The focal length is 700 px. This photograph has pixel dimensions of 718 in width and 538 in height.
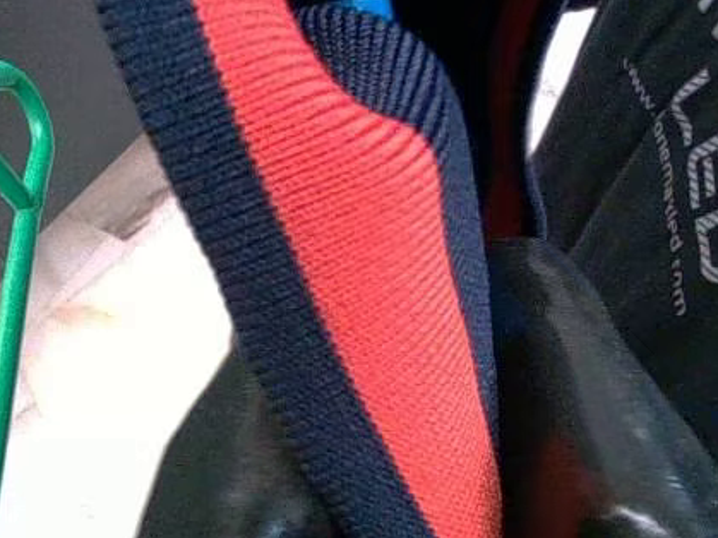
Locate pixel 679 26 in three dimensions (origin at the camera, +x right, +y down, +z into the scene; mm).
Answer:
(169, -128, 361)

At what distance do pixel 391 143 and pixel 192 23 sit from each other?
19 mm

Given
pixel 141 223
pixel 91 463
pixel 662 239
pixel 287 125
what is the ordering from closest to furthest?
pixel 287 125
pixel 662 239
pixel 91 463
pixel 141 223

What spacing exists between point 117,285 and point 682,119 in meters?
0.870

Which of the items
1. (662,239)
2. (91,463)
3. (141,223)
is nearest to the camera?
(662,239)

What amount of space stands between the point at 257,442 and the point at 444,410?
0.016 m

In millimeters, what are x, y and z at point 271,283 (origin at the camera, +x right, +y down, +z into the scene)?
(-7, 1, 54)

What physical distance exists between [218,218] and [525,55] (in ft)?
0.172

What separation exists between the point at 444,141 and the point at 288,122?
17mm

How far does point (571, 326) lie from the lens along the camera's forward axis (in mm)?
70

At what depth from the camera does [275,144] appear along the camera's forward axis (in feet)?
0.181

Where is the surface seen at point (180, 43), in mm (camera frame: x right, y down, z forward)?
(-14, -18, 54)

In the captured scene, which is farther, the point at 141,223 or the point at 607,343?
the point at 141,223

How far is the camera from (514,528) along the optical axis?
66 mm

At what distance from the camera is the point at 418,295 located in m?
0.059

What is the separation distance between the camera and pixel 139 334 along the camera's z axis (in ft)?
3.245

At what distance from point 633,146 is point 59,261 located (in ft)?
3.041

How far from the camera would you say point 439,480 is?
0.061 m

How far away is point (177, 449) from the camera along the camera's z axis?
6.4 centimetres

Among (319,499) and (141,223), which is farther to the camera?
(141,223)

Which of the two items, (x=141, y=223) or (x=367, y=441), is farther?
(x=141, y=223)

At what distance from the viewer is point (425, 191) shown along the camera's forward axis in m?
0.061

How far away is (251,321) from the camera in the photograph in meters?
0.054
